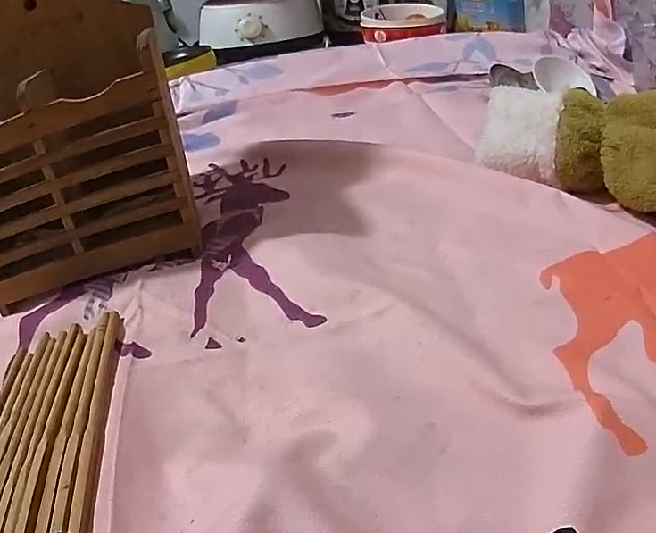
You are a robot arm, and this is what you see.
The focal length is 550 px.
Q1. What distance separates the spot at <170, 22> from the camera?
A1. 917 mm

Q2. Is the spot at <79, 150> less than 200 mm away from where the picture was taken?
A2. no

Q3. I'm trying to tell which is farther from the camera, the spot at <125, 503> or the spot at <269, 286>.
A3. the spot at <269, 286>

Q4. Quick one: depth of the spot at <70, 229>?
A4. 297 mm

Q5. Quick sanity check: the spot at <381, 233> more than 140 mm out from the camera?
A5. yes

